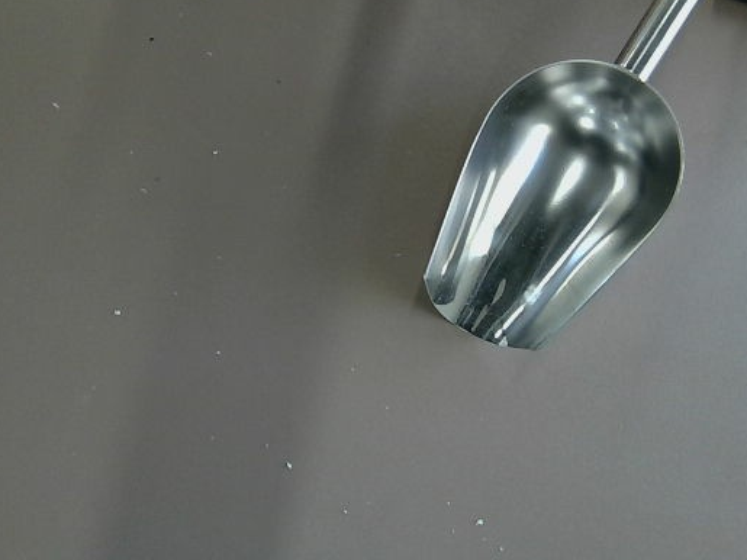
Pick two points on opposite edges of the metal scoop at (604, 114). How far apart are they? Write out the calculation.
True size: about 8.2 cm
Edge pixels: (531, 72), (682, 159)
Size in the image = sqrt((682 - 531)^2 + (159 - 72)^2) = 174 px
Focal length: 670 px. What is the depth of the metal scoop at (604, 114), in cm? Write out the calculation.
Distance from the camera = focal length * true size / size in the image = 670 * 8.2 / 174 = 31.6 cm
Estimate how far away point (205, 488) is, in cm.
34.1
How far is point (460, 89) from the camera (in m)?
0.355
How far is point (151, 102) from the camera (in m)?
0.348
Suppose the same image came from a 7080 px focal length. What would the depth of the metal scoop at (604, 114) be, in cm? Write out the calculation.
Distance from the camera = focal length * true size / size in the image = 7080 * 8.2 / 174 = 333.7 cm
